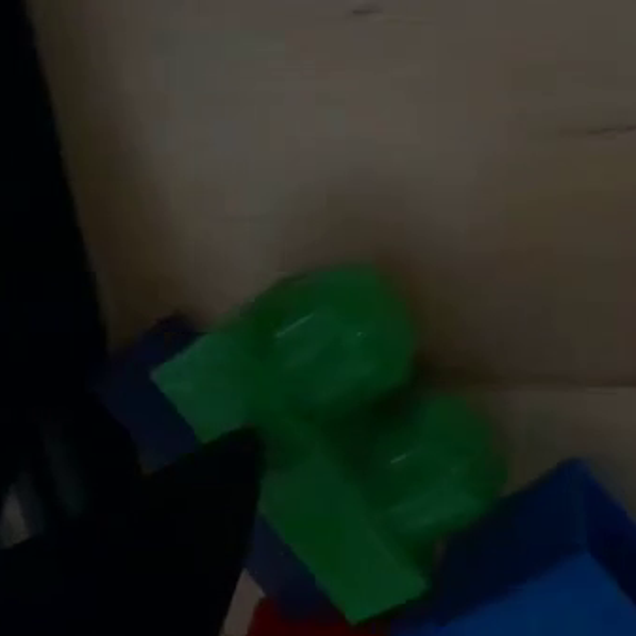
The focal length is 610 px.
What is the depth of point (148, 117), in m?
0.13
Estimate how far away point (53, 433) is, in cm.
13.3
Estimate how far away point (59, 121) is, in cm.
13.0
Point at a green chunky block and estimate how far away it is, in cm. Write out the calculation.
Position in the image: (340, 435)
Edge pixels: (250, 303), (432, 546)
Size in the image = √((432 - 250)² + (546 - 303)²) = 304 px
Physical size ≈ 6.0 cm
Distance from the camera = focal length × physical size / size in the image = 610 × 6.0 / 304 = 12.0 cm
